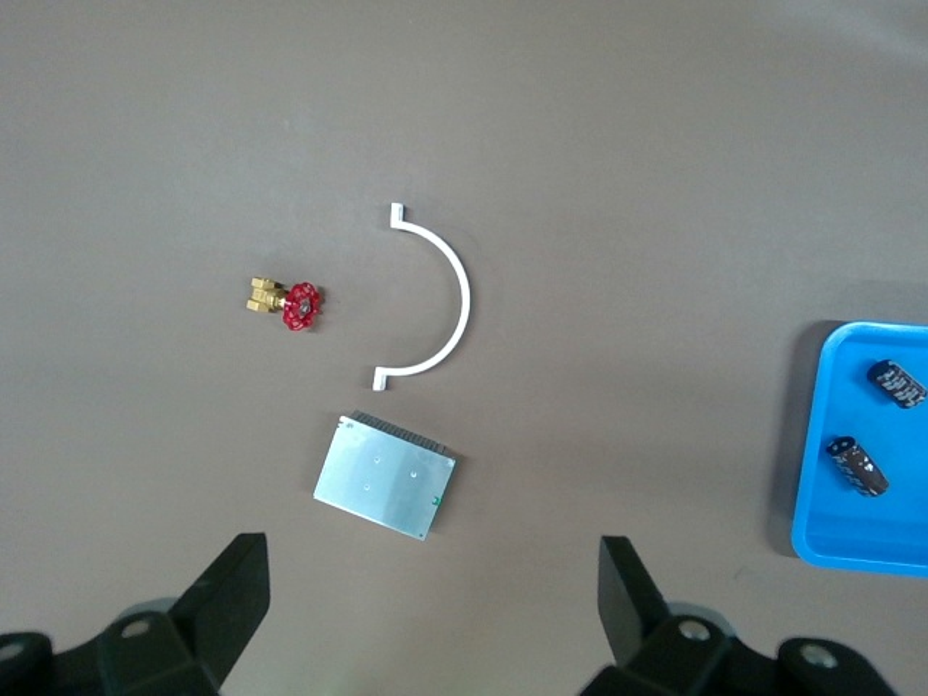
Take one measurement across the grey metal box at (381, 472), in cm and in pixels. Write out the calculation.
Physical span ≈ 13.1 cm
Edges: (328, 451), (443, 497)
Span in the image = sqrt((443 - 328)^2 + (497 - 451)^2) = 124 px
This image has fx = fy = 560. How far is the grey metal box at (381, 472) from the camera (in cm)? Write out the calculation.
Depth = focal length * physical span / span in the image = 560 * 13.1 / 124 = 59.2 cm
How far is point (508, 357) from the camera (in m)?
0.610
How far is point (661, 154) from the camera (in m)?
0.576
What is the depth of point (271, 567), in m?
0.656
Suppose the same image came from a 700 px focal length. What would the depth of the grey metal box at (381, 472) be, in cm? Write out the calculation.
Depth = focal length * physical span / span in the image = 700 * 13.1 / 124 = 74.0 cm
